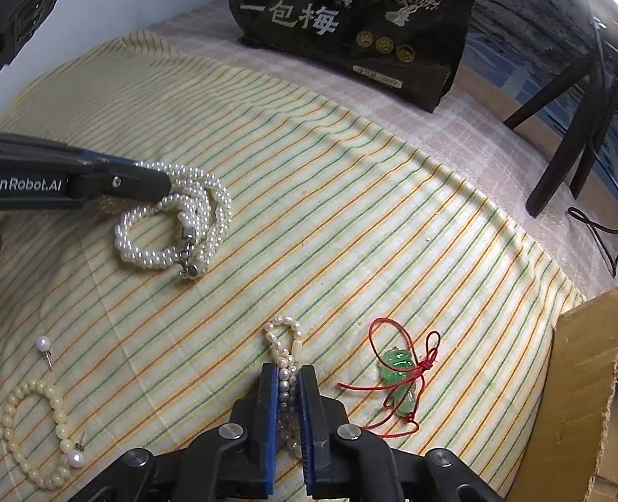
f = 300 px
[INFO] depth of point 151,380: 11.2 centimetres
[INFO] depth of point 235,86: 22.4 centimetres
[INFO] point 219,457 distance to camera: 5.9 centimetres
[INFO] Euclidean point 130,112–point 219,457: 25.6 centimetres
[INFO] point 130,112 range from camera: 20.4 centimetres
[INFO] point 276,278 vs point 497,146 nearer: Point 276,278
